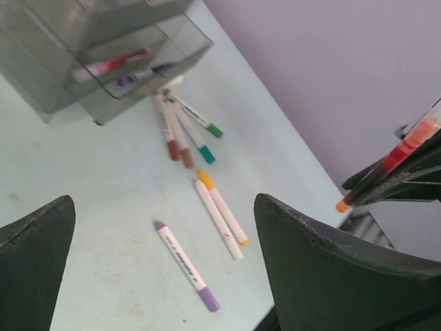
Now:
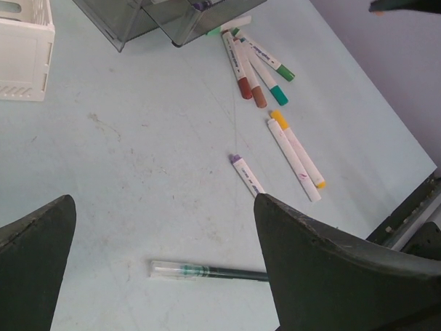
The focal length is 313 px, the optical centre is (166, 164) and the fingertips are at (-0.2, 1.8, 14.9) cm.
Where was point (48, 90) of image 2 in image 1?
out of view
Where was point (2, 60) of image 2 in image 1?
out of view
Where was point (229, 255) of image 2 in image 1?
[151, 327]
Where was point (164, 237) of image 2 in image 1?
[84, 318]
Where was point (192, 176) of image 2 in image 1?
[115, 248]
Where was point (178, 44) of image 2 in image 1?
[100, 123]
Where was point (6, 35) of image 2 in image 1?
out of view
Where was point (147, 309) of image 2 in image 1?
out of view
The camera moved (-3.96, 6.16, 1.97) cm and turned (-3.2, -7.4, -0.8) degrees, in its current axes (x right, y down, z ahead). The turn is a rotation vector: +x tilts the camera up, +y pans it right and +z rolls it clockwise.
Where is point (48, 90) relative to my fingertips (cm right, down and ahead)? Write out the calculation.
Same point in image 1: out of view, so can't triangulate
Estimated depth ≈ 31.0 cm
Right of the camera = (x - centre x) × depth / focal length = (48 - 166) × 31.0 / 313 = -11.7 cm
Down from the camera = (y - centre y) × depth / focal length = (90 - 164) × 31.0 / 313 = -7.3 cm
From the fingertips = (right, down, depth) - fingertips = (-11.7, -7.3, 31.0) - (-0.2, 1.8, 14.9) = (-11.5, -9.1, 16.1) cm
Between the fingers? no
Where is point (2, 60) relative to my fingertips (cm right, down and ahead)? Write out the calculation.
Same point in image 1: out of view, so can't triangulate
Estimated depth ≈ 24.4 cm
Right of the camera = (x - centre x) × depth / focal length = (2 - 166) × 24.4 / 313 = -12.8 cm
Down from the camera = (y - centre y) × depth / focal length = (60 - 164) × 24.4 / 313 = -8.1 cm
From the fingertips = (right, down, depth) - fingertips = (-12.8, -8.1, 24.4) - (-0.2, 1.8, 14.9) = (-12.6, -9.9, 9.5) cm
Between the fingers? no
